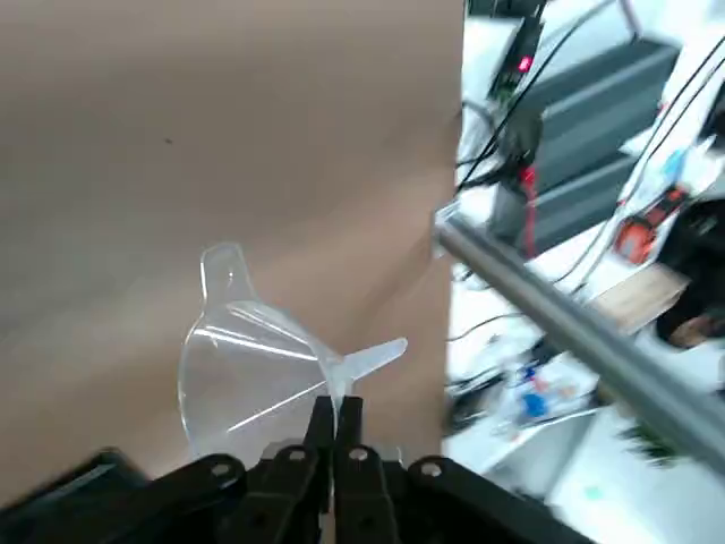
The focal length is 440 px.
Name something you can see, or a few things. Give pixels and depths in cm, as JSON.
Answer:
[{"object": "funnel", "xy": [256, 367], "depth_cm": 21.8}]

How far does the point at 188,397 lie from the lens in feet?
0.693

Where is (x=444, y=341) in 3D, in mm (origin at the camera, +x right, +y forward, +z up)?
(137, 752, -108)

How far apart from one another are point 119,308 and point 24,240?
97mm

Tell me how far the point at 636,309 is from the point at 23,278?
1.088 m

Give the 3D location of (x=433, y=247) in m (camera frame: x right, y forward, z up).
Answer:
(0.093, 0.596, 0.042)

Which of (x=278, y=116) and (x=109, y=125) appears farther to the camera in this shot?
(x=278, y=116)

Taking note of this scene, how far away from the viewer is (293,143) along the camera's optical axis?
0.405 metres

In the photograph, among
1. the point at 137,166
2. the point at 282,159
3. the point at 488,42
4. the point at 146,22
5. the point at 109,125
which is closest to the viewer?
the point at 146,22

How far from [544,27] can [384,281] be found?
1.133 ft

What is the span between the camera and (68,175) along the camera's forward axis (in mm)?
323

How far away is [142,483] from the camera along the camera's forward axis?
20.64 inches

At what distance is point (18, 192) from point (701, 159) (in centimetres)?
112.6

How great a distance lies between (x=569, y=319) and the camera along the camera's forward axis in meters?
0.430

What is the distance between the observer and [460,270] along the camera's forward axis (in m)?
0.659

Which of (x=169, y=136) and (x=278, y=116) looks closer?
(x=169, y=136)

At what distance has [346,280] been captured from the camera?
1.776 ft

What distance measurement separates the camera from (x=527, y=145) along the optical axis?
52.8 centimetres
